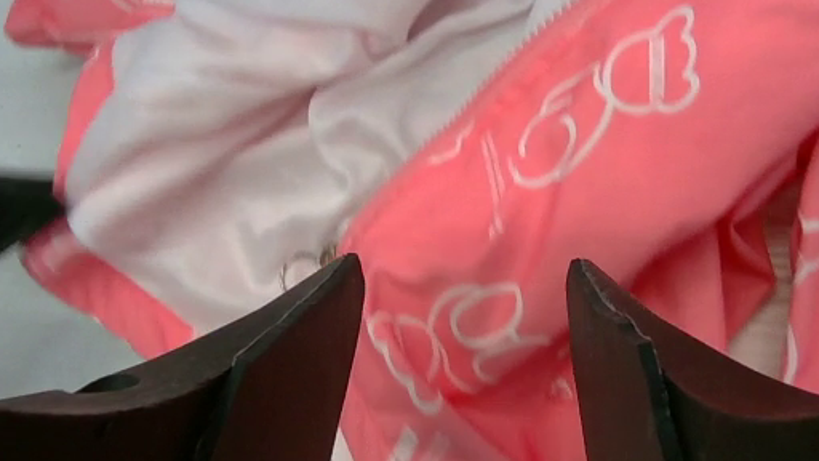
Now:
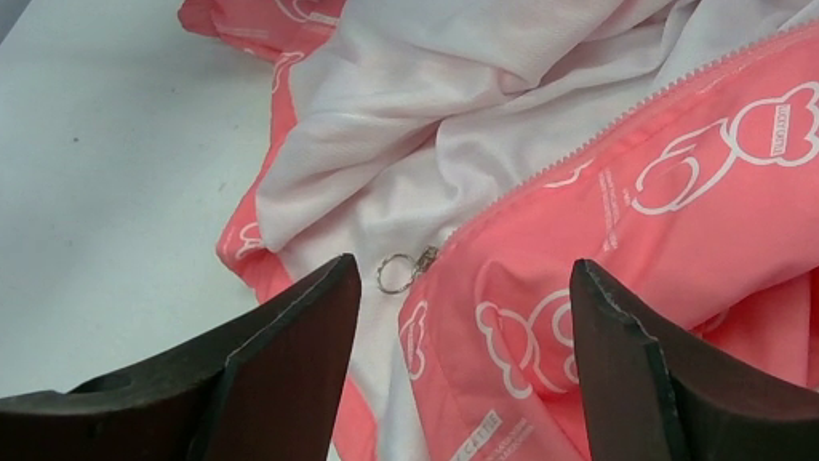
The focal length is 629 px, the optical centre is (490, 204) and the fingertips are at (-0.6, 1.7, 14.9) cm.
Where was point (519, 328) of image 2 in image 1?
[419, 333]
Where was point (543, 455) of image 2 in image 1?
out of view
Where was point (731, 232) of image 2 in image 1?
[620, 199]
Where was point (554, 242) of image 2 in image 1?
[441, 230]
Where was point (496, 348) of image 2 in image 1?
[395, 360]
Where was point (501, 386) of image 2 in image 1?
[409, 399]
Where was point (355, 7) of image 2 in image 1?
out of view
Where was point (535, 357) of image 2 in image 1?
[443, 361]
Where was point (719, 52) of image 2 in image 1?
out of view
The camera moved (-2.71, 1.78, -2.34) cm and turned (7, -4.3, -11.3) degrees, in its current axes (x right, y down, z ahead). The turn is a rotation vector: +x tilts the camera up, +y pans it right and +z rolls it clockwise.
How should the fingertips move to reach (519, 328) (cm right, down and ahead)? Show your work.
Same point in image 1: (419, 333)
Lens distortion: small
With the camera's turn undone = (419, 333) rotated by (-7, 4.3, 11.3) degrees = (433, 401)
Shift in x = 433 - 519 = -86 px
Pixels from centre = 433 - 490 = -57 px
Depth = (focal length * move right - pixels from centre * move ahead) / shift = (629 * (-2.71) - (-57) * (-2.34)) / (-86) = (-1704.59 - 133.38) / (-86) = -1837.97 / (-86) = 21.4 cm
Right of the camera = (x - centre x) * depth / focal length = (519 - 490) * 21.4 / 629 = 1.0 cm
Down from the camera = (y - centre y) * depth / focal length = (328 - 204) * 21.4 / 629 = 4.2 cm
Offset = (right, down, depth) - fingertips = (1.0, 4.2, 21.4) - (-0.6, 1.7, 14.9) = (1.6, 2.5, 6.5) cm
Between the fingers? no
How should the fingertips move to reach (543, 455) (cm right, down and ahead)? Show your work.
Same point in image 1: out of view, so can't triangulate
Depth ~ 19.9 cm
Right of the camera = (x - centre x) * depth / focal length = (543 - 490) * 19.9 / 629 = 1.7 cm
Down from the camera = (y - centre y) * depth / focal length = (455 - 204) * 19.9 / 629 = 7.9 cm
Offset = (right, down, depth) - fingertips = (1.7, 7.9, 19.9) - (-0.6, 1.7, 14.9) = (2.3, 6.2, 5.0) cm
Between the fingers? no
